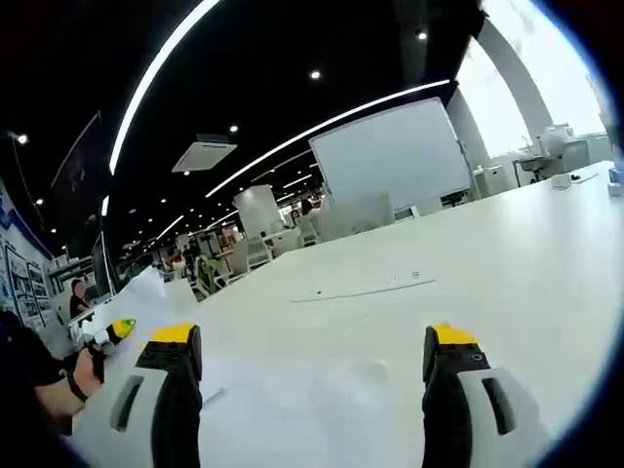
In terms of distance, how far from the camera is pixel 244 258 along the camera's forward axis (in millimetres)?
2203

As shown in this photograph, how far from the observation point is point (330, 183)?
1.205 meters

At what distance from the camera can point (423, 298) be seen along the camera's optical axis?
0.250m

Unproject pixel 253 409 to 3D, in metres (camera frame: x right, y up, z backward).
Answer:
(-0.060, -0.177, -0.149)

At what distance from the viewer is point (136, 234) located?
4519mm

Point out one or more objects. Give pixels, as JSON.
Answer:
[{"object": "white tabletop", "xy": [507, 264]}]

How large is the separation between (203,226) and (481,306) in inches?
220.37

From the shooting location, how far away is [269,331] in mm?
319

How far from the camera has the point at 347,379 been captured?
16.6cm

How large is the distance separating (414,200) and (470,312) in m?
1.047

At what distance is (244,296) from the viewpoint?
1.889 ft

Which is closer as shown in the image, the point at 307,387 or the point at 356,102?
the point at 307,387

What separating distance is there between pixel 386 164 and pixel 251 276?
94.3cm

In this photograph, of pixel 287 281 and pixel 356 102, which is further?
pixel 356 102

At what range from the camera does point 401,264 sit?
1.321ft

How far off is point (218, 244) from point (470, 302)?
17.609 feet

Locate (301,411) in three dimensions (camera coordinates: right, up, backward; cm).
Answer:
(-1.0, -16.0, -13.7)

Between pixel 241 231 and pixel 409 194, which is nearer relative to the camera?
pixel 409 194
